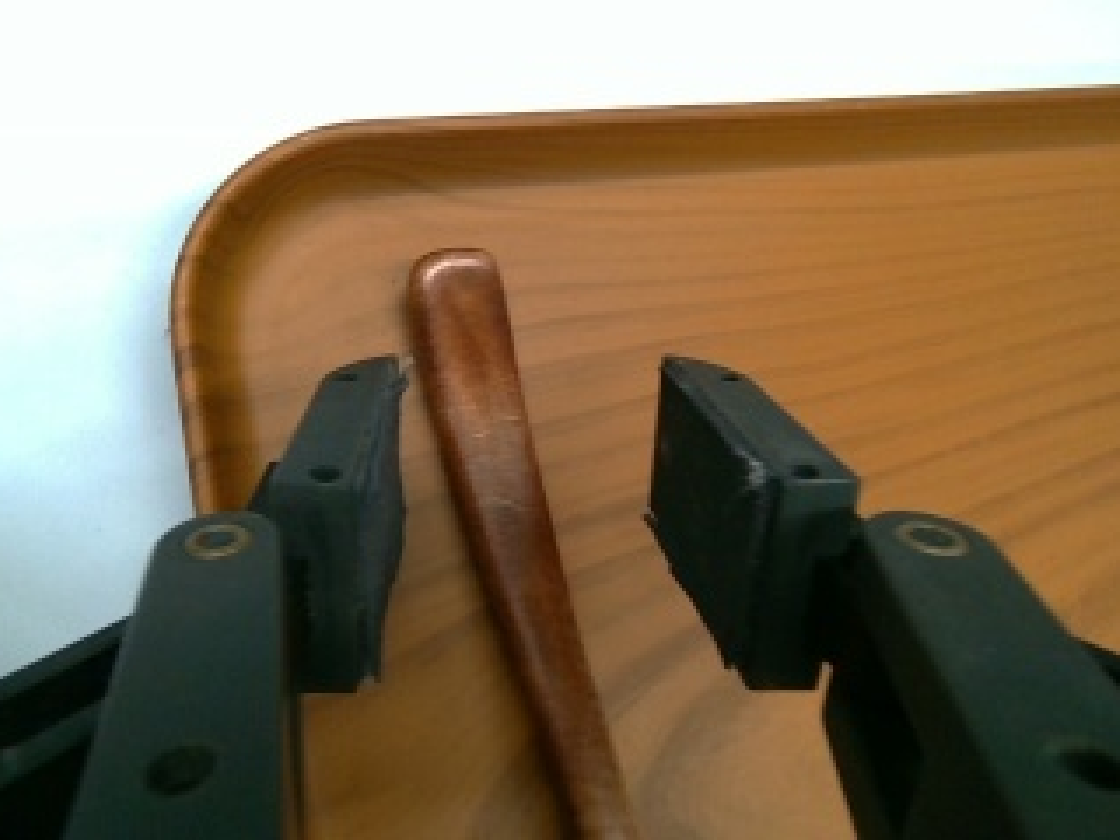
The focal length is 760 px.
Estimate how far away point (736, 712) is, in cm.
12.0
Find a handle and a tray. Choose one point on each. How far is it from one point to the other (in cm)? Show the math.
Handle: pixel (456, 292), depth ≈ 12.1 cm
Tray: pixel (936, 257), depth ≈ 15.7 cm
Offset in the image plane ≈ 10.0 cm
Depth offset = 15.7 - 12.1 = 3.6 cm
Straight-line distance = √(offset in the image plane² + depth offset²) = √(10.0² + 3.6²) = 10.6 cm
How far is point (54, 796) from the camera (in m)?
0.061
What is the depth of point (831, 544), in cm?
7.5
